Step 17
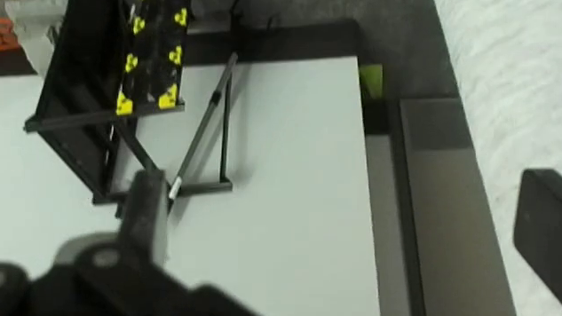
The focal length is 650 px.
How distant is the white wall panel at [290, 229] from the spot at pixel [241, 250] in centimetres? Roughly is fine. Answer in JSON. {"value_cm": 14}
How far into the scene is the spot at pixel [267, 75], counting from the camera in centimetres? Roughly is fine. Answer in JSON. {"value_cm": 206}
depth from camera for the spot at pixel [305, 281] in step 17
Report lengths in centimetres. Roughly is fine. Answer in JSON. {"value_cm": 168}
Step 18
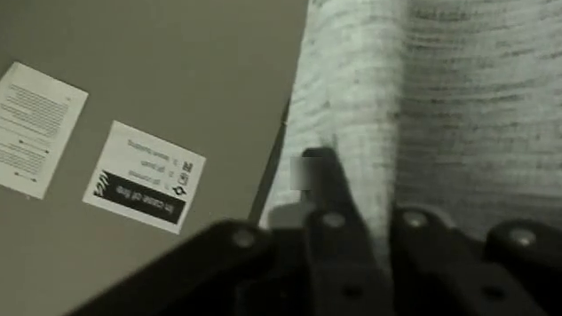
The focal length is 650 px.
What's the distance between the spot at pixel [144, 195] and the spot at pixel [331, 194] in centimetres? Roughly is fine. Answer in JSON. {"value_cm": 162}
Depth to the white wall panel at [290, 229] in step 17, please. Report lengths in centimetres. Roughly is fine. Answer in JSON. {"value_cm": 177}
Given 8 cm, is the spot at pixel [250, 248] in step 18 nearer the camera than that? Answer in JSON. {"value": false}
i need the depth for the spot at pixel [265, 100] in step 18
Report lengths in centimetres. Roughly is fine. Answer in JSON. {"value_cm": 187}
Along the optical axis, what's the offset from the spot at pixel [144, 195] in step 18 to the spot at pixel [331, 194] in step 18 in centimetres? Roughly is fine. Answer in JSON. {"value_cm": -158}
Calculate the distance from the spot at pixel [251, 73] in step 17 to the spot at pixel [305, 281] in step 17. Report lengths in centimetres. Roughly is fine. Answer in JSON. {"value_cm": 71}
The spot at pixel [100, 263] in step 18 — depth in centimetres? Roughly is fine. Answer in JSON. {"value_cm": 167}
